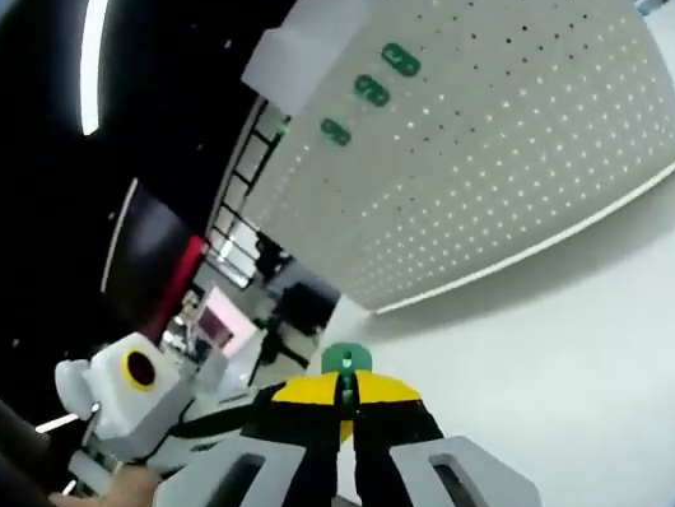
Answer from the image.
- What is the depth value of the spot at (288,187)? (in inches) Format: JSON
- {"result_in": 16.9}
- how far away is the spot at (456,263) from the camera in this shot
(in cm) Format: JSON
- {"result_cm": 40.4}
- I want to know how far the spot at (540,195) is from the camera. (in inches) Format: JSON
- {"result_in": 10.4}
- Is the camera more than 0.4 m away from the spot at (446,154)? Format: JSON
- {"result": false}
